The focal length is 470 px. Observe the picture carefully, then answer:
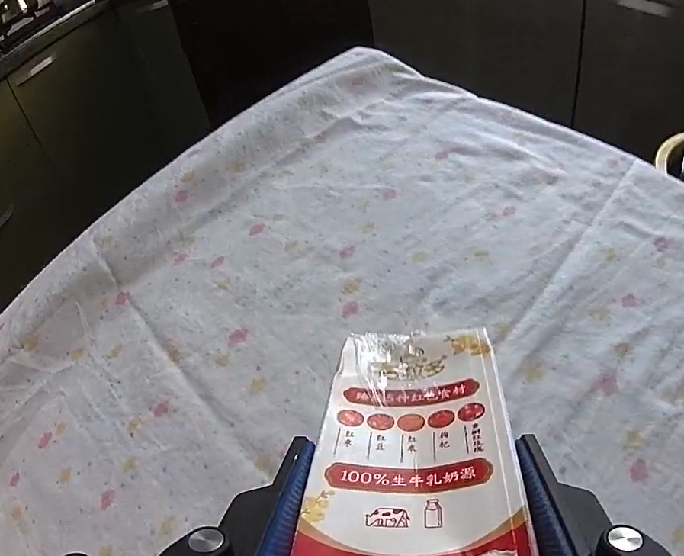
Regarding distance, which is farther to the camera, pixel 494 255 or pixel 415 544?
pixel 494 255

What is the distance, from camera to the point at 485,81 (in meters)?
0.795

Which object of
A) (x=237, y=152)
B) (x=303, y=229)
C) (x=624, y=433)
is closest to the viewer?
(x=624, y=433)

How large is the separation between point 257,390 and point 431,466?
0.376ft

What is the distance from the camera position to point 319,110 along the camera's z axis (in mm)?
332

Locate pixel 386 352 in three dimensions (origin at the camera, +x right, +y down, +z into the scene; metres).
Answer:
(0.013, 0.021, 0.133)

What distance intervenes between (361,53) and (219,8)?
2.743ft

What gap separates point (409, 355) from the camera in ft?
0.429

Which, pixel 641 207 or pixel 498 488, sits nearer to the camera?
pixel 498 488

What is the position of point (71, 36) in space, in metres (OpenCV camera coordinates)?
(-0.807, -0.718, 1.072)

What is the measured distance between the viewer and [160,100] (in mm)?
1376

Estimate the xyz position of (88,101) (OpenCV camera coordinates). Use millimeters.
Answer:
(-772, -543, 1195)

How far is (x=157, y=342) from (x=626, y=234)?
9.87 inches

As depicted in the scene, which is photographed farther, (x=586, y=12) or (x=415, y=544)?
(x=586, y=12)

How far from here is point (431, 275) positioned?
0.219 meters

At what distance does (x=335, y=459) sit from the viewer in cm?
10.0

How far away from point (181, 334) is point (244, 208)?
94 mm

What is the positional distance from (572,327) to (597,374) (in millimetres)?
26

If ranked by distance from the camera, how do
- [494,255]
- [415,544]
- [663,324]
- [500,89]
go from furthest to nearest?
[500,89]
[494,255]
[663,324]
[415,544]

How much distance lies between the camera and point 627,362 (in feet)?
0.553

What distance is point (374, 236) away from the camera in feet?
0.806

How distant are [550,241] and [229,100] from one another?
3.876 ft

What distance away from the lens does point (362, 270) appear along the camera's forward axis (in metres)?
0.231
